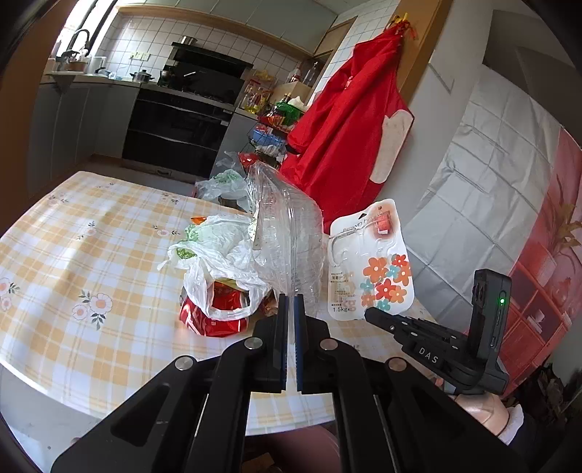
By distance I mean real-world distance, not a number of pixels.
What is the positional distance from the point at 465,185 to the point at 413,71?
529 millimetres

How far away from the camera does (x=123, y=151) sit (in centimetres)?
148.2

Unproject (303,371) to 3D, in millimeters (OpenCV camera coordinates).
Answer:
(5, 44, 67)

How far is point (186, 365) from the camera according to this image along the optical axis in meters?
0.060

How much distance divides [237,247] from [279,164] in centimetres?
123.4

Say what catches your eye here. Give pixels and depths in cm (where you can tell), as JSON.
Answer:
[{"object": "red wrapper", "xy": [212, 327], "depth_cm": 26.8}, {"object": "white plastic bag", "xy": [218, 254], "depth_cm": 30.6}, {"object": "red apron", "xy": [346, 138], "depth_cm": 63.4}, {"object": "clear plastic clamshell tray", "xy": [287, 233]}]

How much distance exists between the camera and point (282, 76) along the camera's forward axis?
6.507ft

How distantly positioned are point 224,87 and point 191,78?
0.384m

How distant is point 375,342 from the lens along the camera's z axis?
433mm

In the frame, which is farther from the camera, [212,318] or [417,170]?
[417,170]

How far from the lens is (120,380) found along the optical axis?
0.167 m

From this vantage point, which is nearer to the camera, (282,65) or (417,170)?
(417,170)

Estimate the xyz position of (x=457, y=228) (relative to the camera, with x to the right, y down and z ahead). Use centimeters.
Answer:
(73.3, -5.9, 77.6)

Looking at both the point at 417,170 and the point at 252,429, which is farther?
the point at 417,170

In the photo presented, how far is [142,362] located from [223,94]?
7.789ft

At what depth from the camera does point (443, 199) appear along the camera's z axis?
80.6cm

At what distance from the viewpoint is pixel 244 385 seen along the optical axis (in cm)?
5.5

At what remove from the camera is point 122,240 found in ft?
1.137
